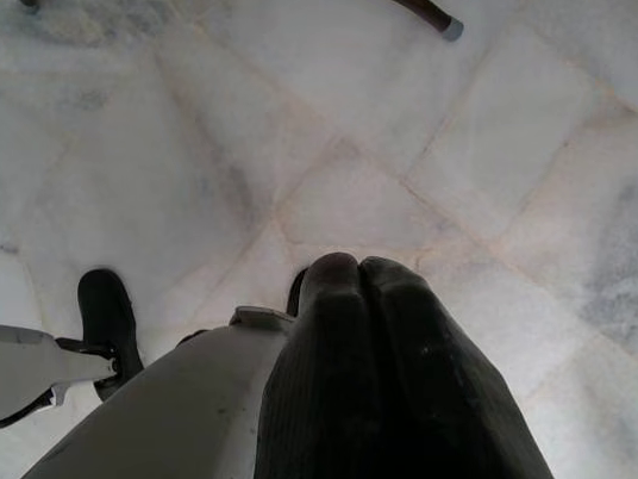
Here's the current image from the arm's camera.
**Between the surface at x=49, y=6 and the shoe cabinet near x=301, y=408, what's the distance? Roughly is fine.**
I don't see the shoe cabinet anywhere in the frame.

